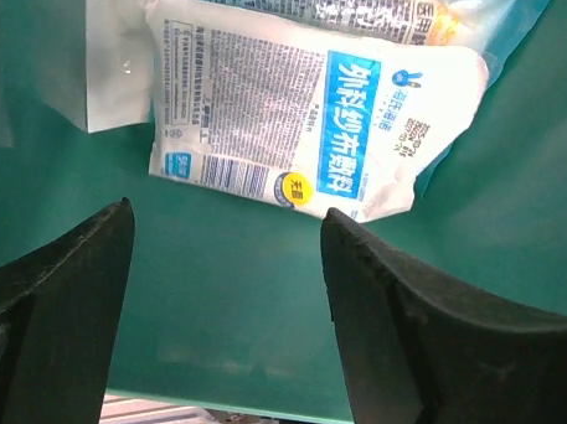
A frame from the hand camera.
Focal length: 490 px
The white gauze packet at pixel (284, 113) measures 10.5 centimeters across.
The camera's distance to the white gauze packet at pixel (284, 113) comes out to 17.5 centimeters.
